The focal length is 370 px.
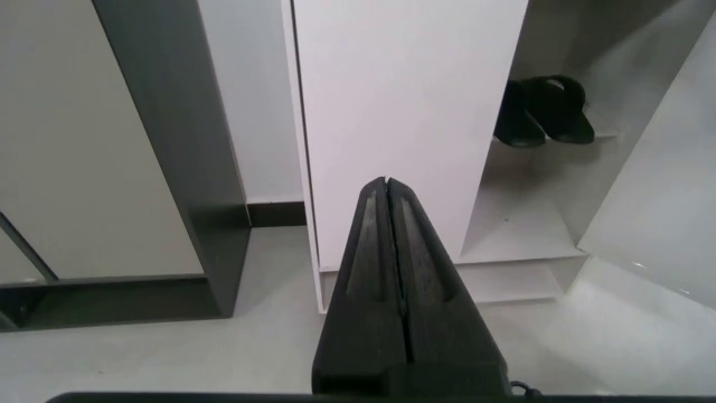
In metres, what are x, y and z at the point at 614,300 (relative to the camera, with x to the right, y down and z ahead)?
(0.472, 0.173, 0.666)

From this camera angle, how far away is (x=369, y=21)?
13.35 inches

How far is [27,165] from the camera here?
1.362ft

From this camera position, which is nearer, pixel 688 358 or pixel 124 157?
pixel 124 157

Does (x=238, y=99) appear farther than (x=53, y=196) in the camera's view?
Yes

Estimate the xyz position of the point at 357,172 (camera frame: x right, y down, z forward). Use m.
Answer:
(0.000, -0.041, 0.451)

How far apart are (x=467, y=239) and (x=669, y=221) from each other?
26.7 centimetres

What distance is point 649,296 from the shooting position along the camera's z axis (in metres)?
0.669

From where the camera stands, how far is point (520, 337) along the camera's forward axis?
0.621 metres

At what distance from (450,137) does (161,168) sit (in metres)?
0.340

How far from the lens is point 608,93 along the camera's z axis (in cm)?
52.0

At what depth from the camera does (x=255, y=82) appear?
2.039ft

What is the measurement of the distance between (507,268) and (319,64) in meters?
0.509

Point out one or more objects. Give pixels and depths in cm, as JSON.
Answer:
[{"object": "black slippers", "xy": [546, 110], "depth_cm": 52.8}]

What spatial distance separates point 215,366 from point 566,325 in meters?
0.592

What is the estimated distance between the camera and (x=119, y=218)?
0.473 meters

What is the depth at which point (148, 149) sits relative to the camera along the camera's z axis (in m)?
0.410

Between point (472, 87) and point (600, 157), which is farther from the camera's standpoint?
point (600, 157)
